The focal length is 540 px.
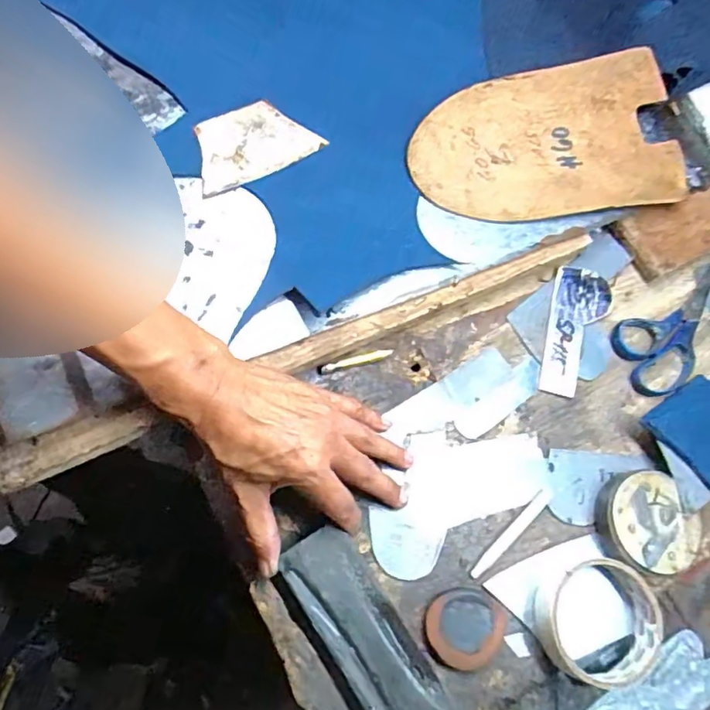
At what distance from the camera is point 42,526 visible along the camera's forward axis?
1.11 meters

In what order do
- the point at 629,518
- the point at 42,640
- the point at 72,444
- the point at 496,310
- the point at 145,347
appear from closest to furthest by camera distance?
the point at 145,347 → the point at 72,444 → the point at 629,518 → the point at 496,310 → the point at 42,640

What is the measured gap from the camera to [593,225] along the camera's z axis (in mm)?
486

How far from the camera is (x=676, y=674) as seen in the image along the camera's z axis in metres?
0.41

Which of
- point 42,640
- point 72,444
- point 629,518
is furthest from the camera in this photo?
point 42,640

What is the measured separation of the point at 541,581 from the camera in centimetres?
40.3

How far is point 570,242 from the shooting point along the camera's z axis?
478 mm

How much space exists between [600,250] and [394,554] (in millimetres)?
334

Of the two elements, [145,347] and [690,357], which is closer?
[145,347]

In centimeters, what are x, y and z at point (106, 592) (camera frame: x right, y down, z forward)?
(-49.8, 47.6, 108.5)

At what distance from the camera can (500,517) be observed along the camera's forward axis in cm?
41.3

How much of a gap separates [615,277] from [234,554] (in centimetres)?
92.3

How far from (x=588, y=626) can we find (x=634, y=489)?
0.11 meters

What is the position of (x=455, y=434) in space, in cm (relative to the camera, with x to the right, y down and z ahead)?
(7.9, 6.2, 42.7)

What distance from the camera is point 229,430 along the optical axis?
0.33 meters

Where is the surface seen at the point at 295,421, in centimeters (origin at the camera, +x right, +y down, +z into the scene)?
(-3.8, 4.2, 34.0)

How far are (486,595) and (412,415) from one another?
13.8cm

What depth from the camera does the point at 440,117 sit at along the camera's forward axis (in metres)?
0.47

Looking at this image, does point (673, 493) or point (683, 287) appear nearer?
point (673, 493)

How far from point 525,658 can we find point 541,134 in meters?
0.43

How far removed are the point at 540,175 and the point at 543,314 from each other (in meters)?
0.12

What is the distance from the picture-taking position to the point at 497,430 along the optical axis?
1.431 feet
